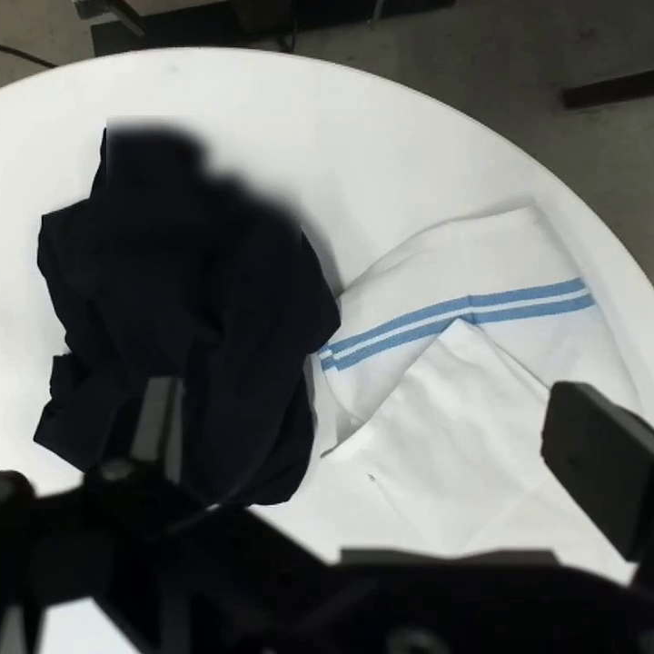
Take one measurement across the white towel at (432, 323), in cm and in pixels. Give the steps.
Physical span ≈ 20.7 cm
Endpoints: (336, 333), (598, 307)
Apparent span = √((598 − 336)² + (333 − 307)²) = 263 px
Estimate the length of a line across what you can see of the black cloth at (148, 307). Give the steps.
Physical span ≈ 23.7 cm
Endpoints: (48, 285), (320, 345)
Apparent span = √((320 − 48)² + (345 − 285)²) = 279 px
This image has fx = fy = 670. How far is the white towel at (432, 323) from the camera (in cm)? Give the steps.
Distance from the camera = focal length × physical span ÷ apparent span = 670 × 20.7 ÷ 263 = 52.7 cm
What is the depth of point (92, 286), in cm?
52.1
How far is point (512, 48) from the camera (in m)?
1.263
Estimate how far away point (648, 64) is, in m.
1.245
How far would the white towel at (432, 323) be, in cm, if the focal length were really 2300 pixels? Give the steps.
Distance from the camera = focal length × physical span ÷ apparent span = 2300 × 20.7 ÷ 263 = 181.0 cm
